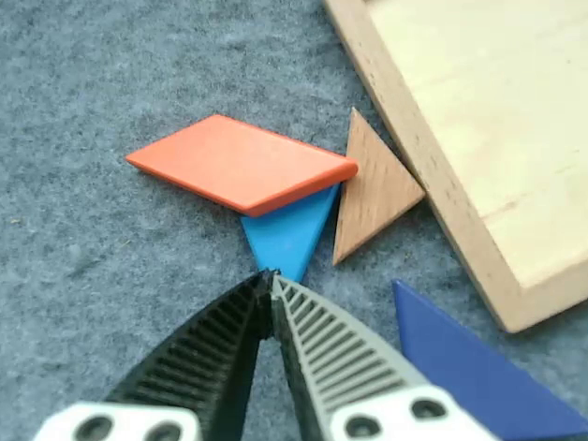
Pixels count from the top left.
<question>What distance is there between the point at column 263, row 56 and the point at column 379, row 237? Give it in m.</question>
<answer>0.070</answer>
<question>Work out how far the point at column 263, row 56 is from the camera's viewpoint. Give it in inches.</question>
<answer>5.4</answer>
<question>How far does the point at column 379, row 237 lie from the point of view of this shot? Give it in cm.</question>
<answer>12.9</answer>
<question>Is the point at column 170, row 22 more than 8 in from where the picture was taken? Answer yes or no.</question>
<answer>No</answer>
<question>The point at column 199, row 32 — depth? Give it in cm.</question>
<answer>14.2</answer>
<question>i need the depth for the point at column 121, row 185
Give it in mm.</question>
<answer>143</answer>
